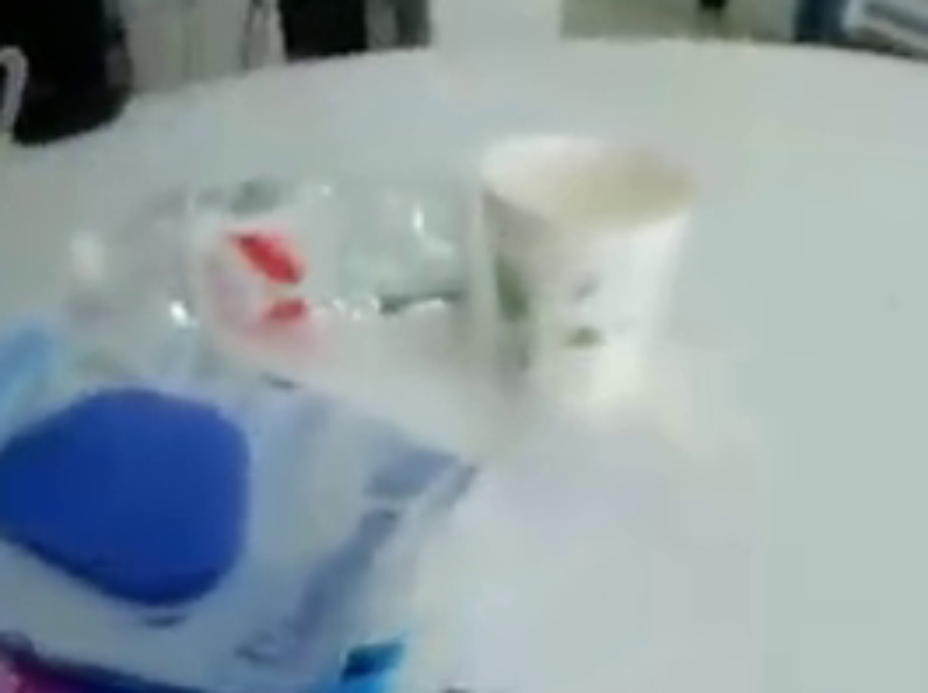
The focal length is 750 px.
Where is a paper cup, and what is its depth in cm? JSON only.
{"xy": [562, 225], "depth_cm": 20.6}
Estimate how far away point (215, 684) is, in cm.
15.6
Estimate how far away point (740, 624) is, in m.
0.197
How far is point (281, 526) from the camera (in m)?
0.201
